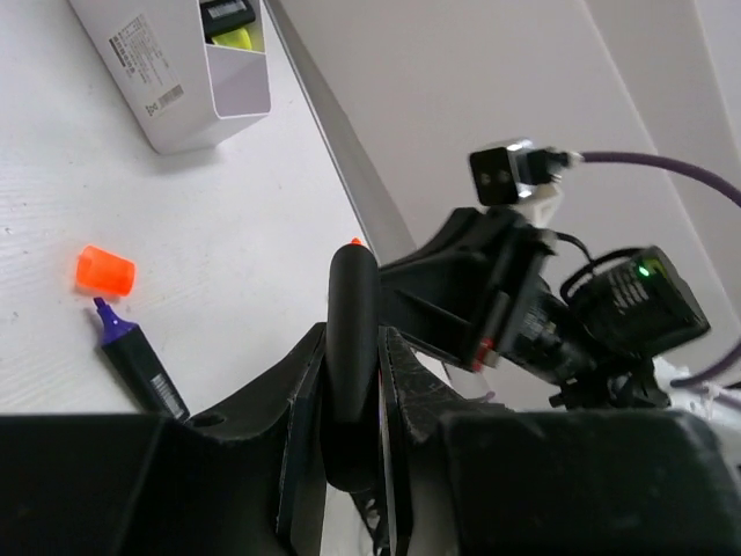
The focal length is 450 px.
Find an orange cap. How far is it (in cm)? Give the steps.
Location: (107, 272)
Edges: (100, 291), (110, 254)
Span in the image = √((110 - 100)² + (291 - 254)²) = 38 px
True span ≈ 2.5 cm
Distance from the camera = focal length × true span / span in the image = 450 × 2.5 / 38 = 29.6 cm
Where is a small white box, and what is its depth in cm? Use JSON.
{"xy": [191, 92], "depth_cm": 34.4}
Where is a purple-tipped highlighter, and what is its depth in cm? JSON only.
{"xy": [124, 344], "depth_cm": 28.1}
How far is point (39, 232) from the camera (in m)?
0.273
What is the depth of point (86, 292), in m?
0.286
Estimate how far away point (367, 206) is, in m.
0.770
